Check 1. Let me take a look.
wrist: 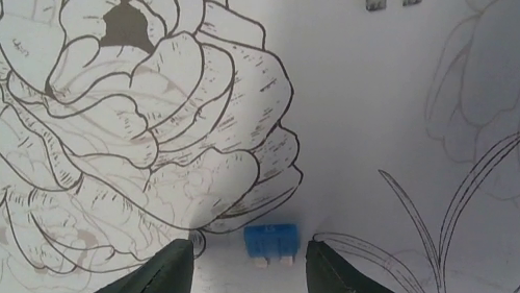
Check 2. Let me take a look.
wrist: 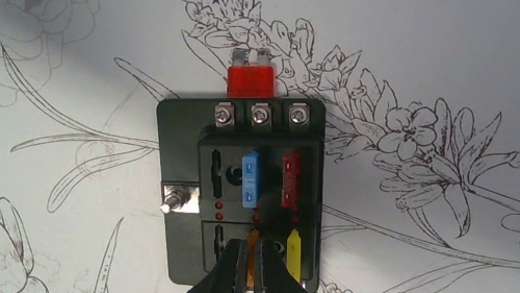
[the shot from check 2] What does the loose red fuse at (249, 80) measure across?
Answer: 19 millimeters, roughly.
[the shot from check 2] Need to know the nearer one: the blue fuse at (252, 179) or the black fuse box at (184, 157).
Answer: The blue fuse.
